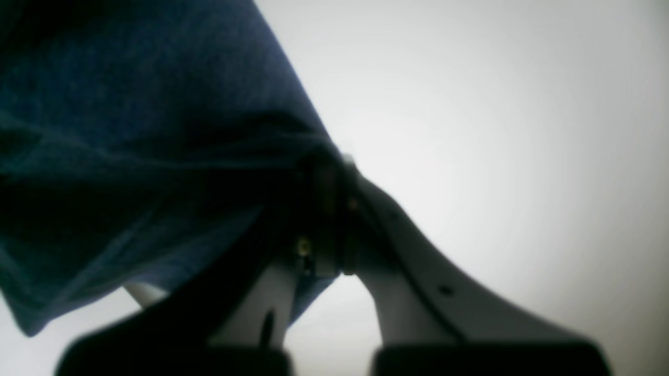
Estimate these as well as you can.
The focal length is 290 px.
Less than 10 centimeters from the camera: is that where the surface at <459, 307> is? Yes.
